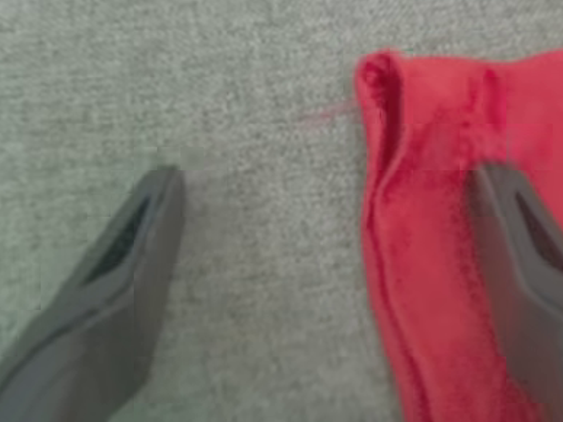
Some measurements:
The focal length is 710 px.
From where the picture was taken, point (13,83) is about 10.5 centimeters away.
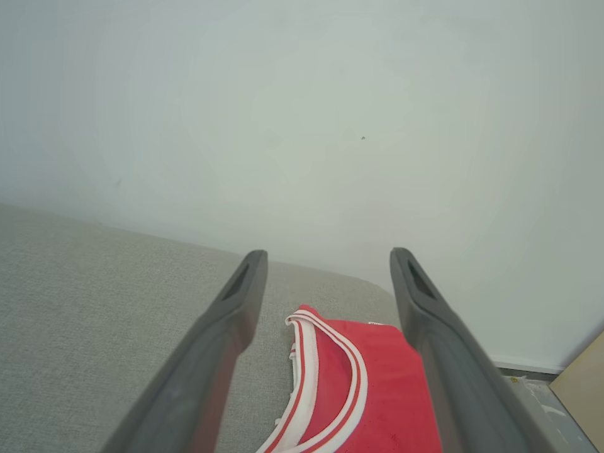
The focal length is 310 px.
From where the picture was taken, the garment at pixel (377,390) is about 25.1 centimeters away.
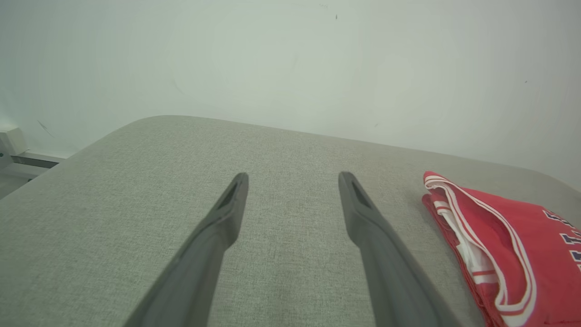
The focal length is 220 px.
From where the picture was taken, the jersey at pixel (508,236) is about 22.6 centimeters away.
